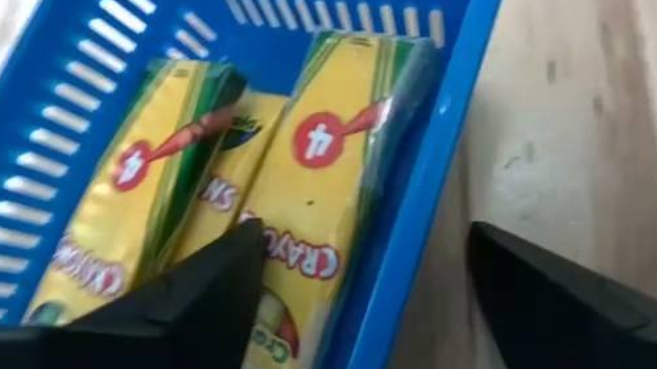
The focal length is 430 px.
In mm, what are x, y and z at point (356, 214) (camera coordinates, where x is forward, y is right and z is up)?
(91, 6, -6)

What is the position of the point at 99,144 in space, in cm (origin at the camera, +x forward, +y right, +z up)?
(11.7, -6.4, 1.1)

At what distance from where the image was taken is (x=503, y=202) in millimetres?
106

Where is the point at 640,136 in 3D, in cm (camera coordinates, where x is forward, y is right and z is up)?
(10.0, 7.4, 1.1)

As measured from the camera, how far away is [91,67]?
116mm

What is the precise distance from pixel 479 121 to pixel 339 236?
5.3cm

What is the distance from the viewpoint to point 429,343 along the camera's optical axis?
10.3 cm

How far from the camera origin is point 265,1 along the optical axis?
12.7cm

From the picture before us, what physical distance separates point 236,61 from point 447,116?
0.099 metres

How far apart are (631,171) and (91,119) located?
13.8 cm

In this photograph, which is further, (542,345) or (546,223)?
(546,223)

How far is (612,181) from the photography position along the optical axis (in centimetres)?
10.0

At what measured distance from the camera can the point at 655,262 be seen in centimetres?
9.3

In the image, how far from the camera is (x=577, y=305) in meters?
0.067

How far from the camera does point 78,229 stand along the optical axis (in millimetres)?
102

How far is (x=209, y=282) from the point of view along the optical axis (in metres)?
0.072

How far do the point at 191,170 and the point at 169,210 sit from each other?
1.1 cm

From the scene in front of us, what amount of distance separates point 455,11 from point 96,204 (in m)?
0.098

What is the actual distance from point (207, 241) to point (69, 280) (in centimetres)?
3.3

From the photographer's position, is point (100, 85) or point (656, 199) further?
point (100, 85)
